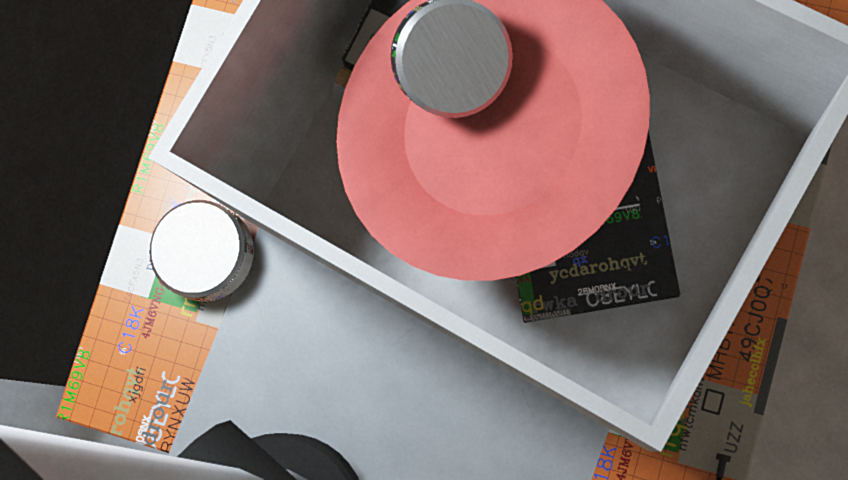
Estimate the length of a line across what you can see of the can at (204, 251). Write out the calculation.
Real span ~ 8.8 cm
Opposite edges: (153, 231), (249, 269)
Span in pixels = sqrt((249 - 153)**2 + (269 - 231)**2) = 103 px
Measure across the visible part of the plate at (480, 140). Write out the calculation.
Real span ~ 23.5 cm
Opposite edges: (337, 140), (645, 140)
Span in pixels = 645 - 337 = 308 px
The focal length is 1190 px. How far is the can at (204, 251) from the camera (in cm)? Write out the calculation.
Depth = focal length * real span / span in pixels = 1190 * 8.8 / 103 = 101.7 cm
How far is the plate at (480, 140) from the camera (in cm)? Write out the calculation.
Depth = focal length * real span / span in pixels = 1190 * 23.5 / 308 = 90.8 cm
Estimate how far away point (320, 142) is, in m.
1.044
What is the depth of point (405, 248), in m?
0.872
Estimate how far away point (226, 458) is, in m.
0.840
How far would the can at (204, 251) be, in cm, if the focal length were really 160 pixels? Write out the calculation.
Depth = focal length * real span / span in pixels = 160 * 8.8 / 103 = 13.7 cm
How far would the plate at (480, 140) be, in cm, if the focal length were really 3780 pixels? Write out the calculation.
Depth = focal length * real span / span in pixels = 3780 * 23.5 / 308 = 288.4 cm
